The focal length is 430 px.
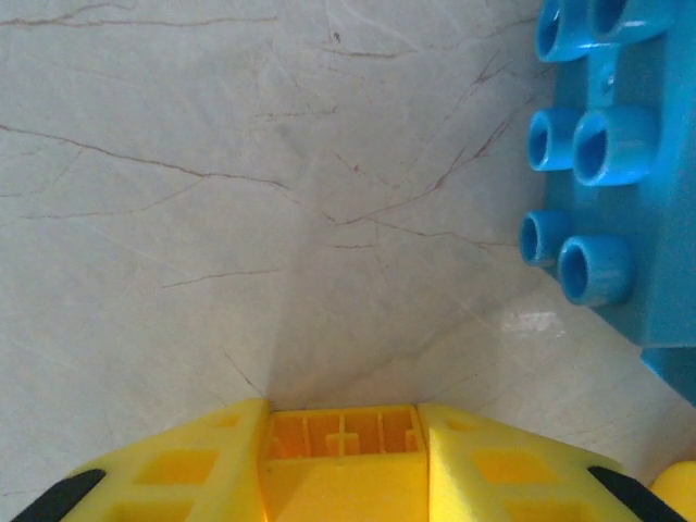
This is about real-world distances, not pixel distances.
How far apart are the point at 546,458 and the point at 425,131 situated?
0.06 meters

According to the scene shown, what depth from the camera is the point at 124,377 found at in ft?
0.30

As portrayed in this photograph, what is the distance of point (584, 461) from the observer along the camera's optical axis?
64 millimetres

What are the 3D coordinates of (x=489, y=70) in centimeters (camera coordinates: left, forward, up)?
(-2.5, 7.0, 3.2)

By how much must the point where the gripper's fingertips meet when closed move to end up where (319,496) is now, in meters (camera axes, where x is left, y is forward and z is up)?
(0.005, -0.013, -0.009)

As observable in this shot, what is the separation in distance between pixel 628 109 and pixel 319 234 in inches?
1.98

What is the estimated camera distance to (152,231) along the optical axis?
8.1 centimetres

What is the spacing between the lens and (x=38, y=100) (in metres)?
0.07

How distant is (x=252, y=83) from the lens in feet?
0.24

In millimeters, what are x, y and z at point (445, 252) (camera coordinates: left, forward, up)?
(-20, 81, 2)

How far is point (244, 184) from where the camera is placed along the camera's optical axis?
0.254 ft

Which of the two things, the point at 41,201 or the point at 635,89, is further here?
the point at 41,201

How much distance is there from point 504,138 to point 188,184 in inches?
2.23

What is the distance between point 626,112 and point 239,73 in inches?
2.24

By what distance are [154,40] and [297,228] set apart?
0.04m

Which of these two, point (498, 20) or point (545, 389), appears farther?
point (545, 389)

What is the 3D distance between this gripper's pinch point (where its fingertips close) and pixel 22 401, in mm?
72

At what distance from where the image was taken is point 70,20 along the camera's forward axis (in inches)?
2.74

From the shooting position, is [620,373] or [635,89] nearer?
[635,89]

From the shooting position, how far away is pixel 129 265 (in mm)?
83

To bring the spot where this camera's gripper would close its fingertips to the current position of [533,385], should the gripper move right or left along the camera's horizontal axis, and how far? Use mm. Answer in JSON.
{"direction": "right", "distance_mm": 39}

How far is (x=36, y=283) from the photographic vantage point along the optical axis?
0.279ft

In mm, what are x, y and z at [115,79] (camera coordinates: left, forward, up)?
(39, 72, 31)

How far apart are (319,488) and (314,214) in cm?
5.1
